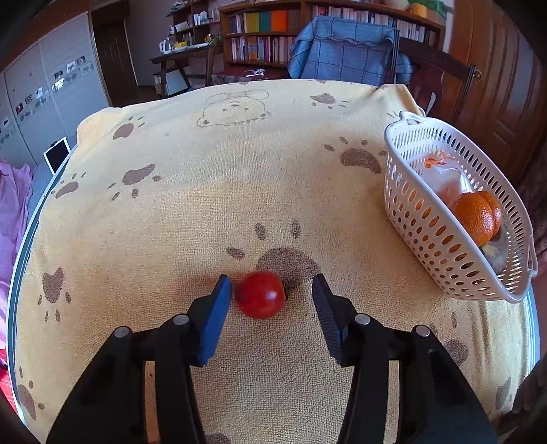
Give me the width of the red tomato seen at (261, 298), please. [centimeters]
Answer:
2.9
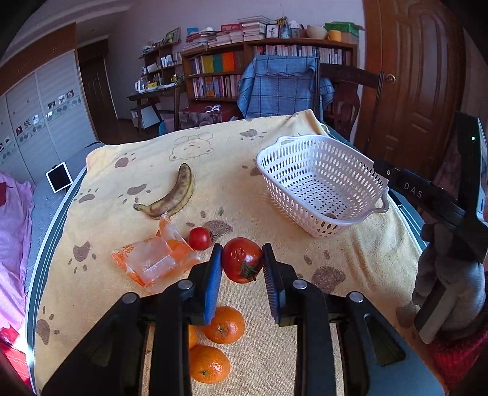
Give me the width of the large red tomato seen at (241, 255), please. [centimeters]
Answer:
2.6
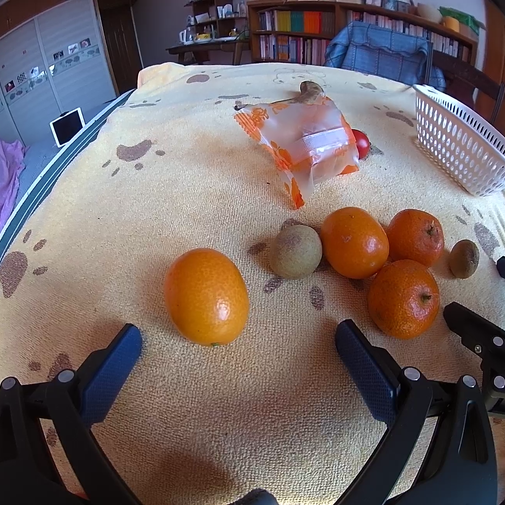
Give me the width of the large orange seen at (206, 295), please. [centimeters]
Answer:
3.5
